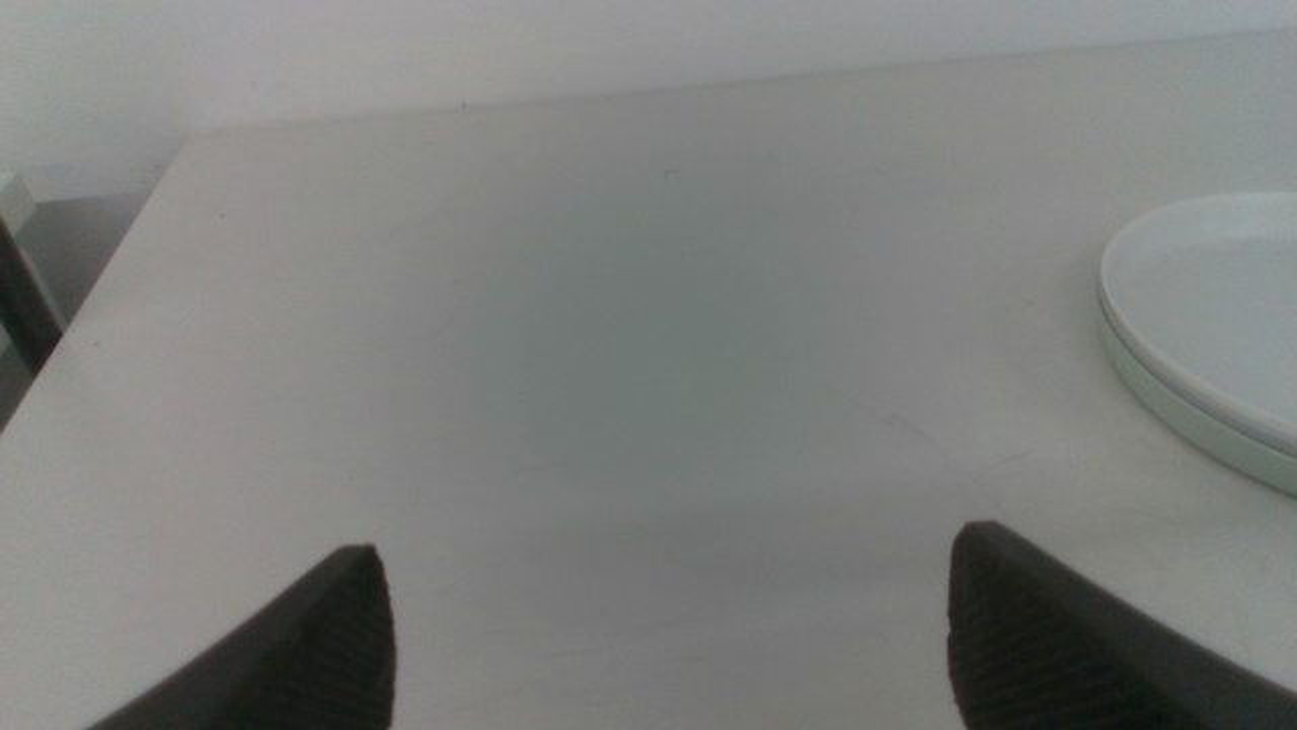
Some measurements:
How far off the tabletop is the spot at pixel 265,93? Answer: It's 1.0in up.
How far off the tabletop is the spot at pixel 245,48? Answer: It's 2.2in up.
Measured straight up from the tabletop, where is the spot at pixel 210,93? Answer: Its height is 1.1in.
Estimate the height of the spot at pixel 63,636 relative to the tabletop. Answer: It's 0.0in up.
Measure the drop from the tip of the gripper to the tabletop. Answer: The tips are 4.9in up.
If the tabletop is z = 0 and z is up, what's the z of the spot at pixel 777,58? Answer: It's 0.7in up.
